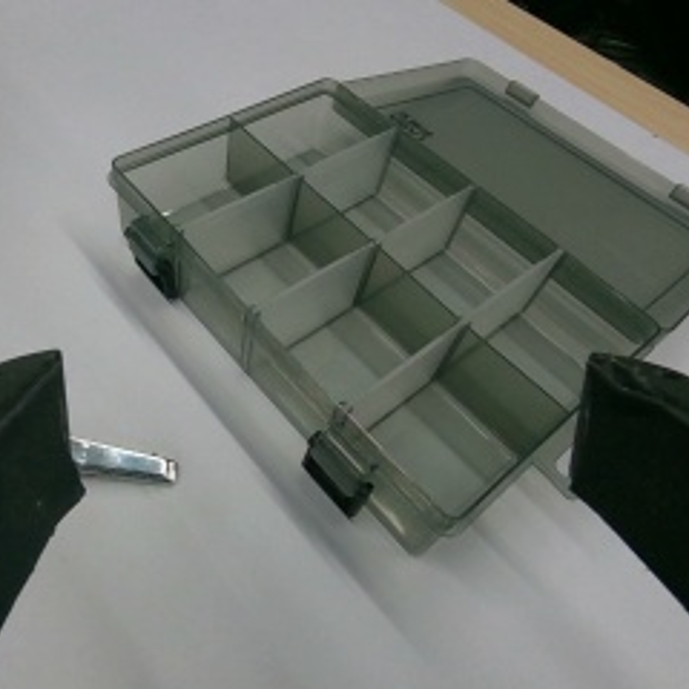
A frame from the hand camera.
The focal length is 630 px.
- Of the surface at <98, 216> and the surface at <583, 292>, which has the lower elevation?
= surface at <98, 216>
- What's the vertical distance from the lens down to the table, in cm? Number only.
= 21.7
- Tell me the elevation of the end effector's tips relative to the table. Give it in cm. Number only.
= 12.3
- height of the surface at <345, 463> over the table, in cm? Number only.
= 3.0
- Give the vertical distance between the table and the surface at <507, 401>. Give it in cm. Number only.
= 2.4
